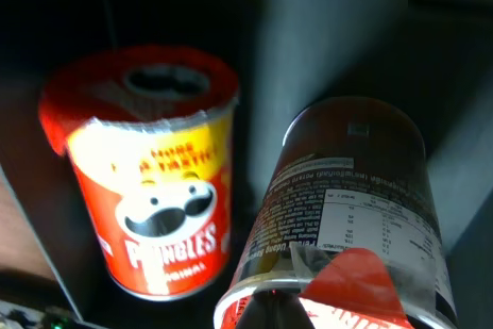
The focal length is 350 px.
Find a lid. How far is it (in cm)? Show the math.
Location: (155, 84)
Edges: (40, 112), (232, 71)
Apparent size = √((232 − 40)² + (112 − 71)²) = 196 px
True size ≈ 7.2 cm
Depth = focal length × true size / apparent size = 350 × 7.2 / 196 = 12.9 cm
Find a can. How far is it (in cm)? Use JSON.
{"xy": [136, 108], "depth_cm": 11.6}
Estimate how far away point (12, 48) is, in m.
0.119
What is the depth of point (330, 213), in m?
0.101
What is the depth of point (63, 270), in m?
0.167
